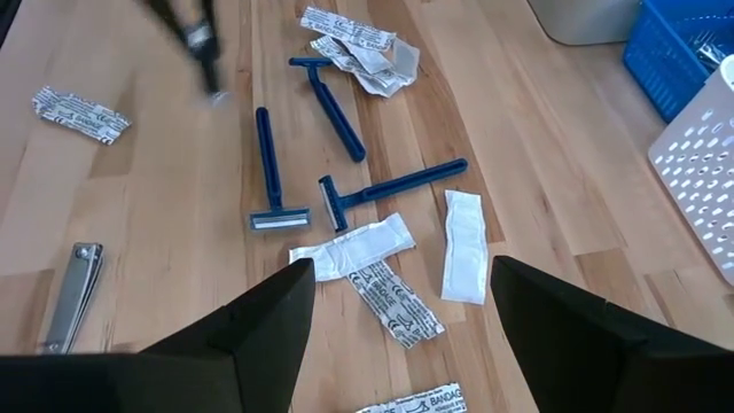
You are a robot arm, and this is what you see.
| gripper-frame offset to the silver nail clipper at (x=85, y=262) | Left: 0.196 metres, down: 0.061 metres, forward: 0.112 metres. |
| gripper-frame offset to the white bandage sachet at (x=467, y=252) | Right: 0.052 metres, down: 0.062 metres, forward: 0.128 metres. |
